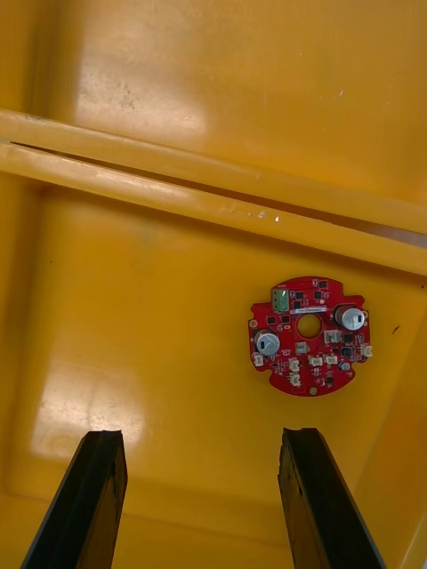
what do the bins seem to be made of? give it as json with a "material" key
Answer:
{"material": "plastic"}
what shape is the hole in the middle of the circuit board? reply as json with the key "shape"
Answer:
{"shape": "round"}
Say the depth of the spare circuit board at 308,334. Measure in cm.
Answer:
26.6 cm
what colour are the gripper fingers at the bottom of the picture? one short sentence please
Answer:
the gripper fingers are black.
Which is closest to the camera between the spot at 247,128 and the spot at 190,458?
Answer:
the spot at 247,128
